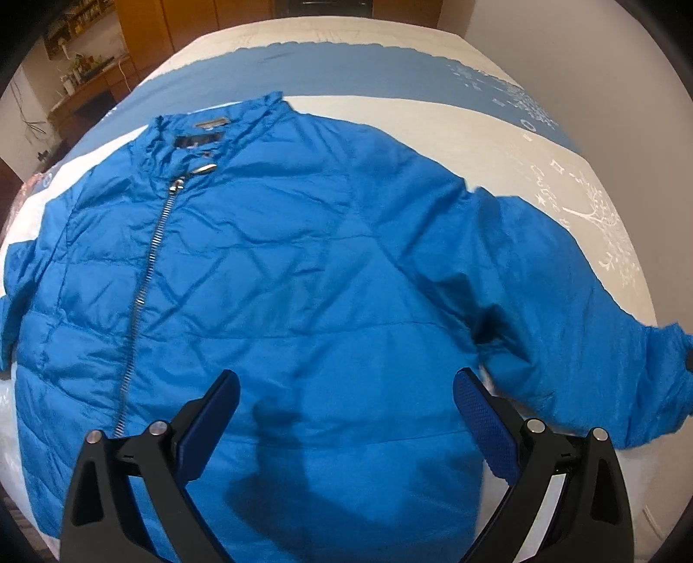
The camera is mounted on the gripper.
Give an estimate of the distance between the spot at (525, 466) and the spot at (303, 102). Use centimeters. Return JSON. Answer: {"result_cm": 38.5}
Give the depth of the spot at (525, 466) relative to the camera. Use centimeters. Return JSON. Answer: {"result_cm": 4.8}
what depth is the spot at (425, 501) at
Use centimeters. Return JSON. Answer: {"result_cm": 11.3}
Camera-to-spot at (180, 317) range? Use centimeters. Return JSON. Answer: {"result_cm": 15.1}
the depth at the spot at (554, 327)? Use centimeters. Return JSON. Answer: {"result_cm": 14.0}
